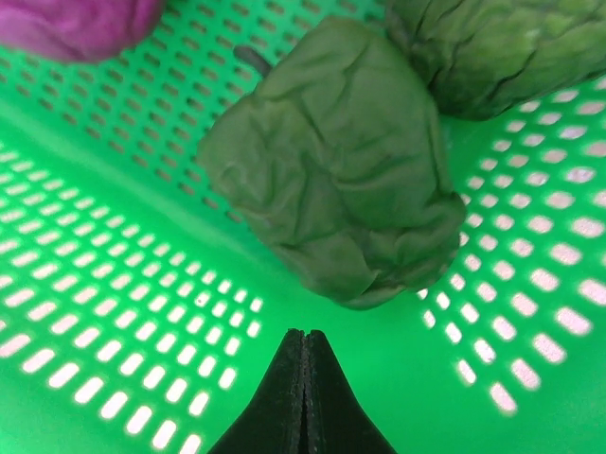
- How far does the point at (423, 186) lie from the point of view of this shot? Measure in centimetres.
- 9.5 cm
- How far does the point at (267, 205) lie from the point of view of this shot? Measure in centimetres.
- 9.5 cm
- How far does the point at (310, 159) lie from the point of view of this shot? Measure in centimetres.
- 9.3 cm
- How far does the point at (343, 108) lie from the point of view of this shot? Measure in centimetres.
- 8.8 cm
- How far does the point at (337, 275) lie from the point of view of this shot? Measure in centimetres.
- 10.0 cm
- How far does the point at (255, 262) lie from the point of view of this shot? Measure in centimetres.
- 15.6 cm
